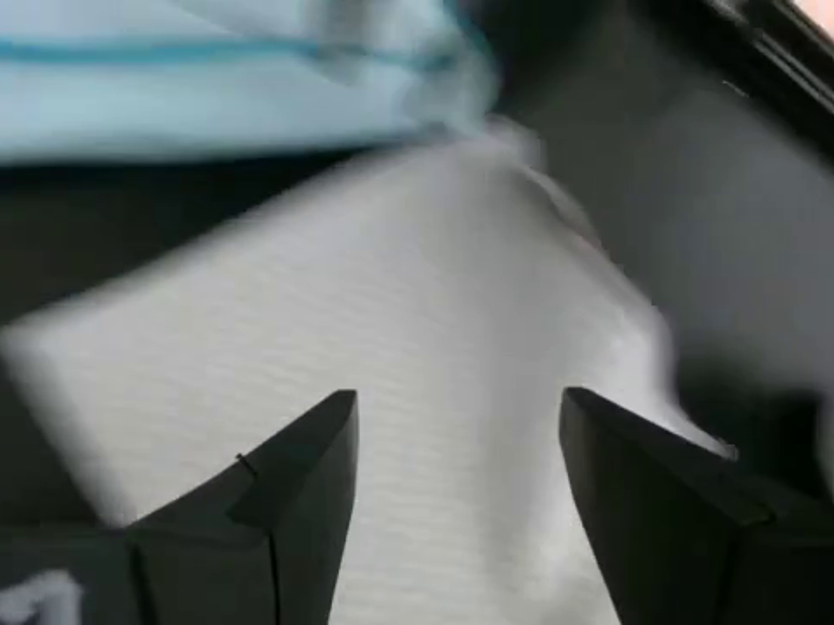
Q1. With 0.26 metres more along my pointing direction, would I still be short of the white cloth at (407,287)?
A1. no

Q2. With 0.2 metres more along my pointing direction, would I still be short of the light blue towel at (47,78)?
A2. no

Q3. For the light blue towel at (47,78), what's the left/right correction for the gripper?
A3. Something like 11.4 centimetres to the left.

